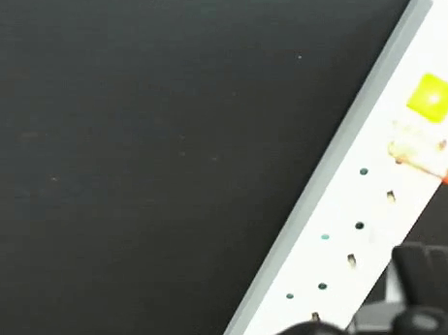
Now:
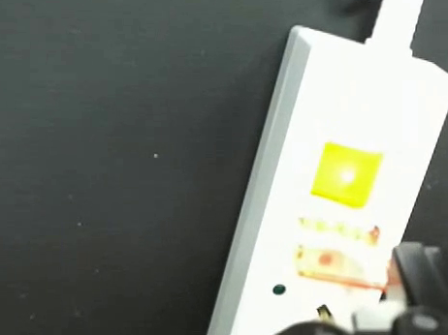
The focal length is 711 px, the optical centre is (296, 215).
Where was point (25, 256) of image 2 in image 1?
[190, 109]
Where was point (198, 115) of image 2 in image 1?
[335, 35]
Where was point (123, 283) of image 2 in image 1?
[251, 145]
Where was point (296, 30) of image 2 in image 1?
out of view
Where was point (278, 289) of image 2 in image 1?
[363, 171]
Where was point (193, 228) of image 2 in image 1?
[310, 117]
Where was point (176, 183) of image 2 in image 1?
[307, 81]
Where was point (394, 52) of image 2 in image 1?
out of view
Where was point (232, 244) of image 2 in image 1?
[334, 135]
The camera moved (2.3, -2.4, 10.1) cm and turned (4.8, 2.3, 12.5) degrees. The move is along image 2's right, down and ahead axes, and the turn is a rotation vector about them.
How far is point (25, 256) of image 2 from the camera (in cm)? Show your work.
In image 1: (190, 109)
Lens distortion: small
With the camera's turn undone = (190, 109) rotated by (-4.8, -2.3, -12.5) degrees = (148, 197)
Disparity in x = 148 - 25 = 123 px
Pixels from centre = 148 - 296 = -148 px
Depth = (focal length * move right - pixels from centre * move ahead) / disparity = (711 * 2.3 - (-148) * 10.1) / 123 = (1635.3 - (-1494.8)) / 123 = 3130.1 / 123 = 25.4 cm
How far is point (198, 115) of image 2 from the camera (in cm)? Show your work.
In image 1: (335, 35)
Lens distortion: small
With the camera's turn undone = (335, 35) rotated by (-4.8, -2.3, -12.5) degrees = (273, 96)
Disparity in x = 273 - 198 = 75 px
Pixels from centre = 273 - 296 = -23 px
Depth = (focal length * move right - pixels from centre * move ahead) / disparity = (711 * 2.3 - (-23) * 10.1) / 75 = (1635.3 - (-232.3)) / 75 = 1867.6 / 75 = 24.9 cm
